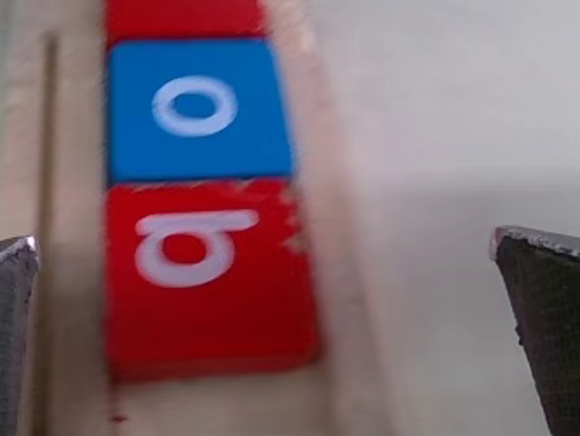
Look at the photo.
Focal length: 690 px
Which is at a greater distance from the camera, point (425, 114) or point (47, 354)?
Answer: Point (425, 114)
What's the camera depth reading for point (321, 122) in mm? A rough figure will do. Spell it out.
Answer: One hundred thirty-six millimetres
So which is further, point (425, 152) or point (284, 327)?
Answer: Point (425, 152)
Measure point (321, 122) to point (202, 145), straight line. Use mm. A rough figure will do. Spell it out.
Answer: Twenty-seven millimetres
Checking: how far is point (202, 145) from my camera right now in mm? A rough figure will do. Spell it out.
Answer: One hundred twenty millimetres
Camera-to-point (431, 415) range in mm? A rough figure will do. Spell it out.
Answer: One hundred eight millimetres
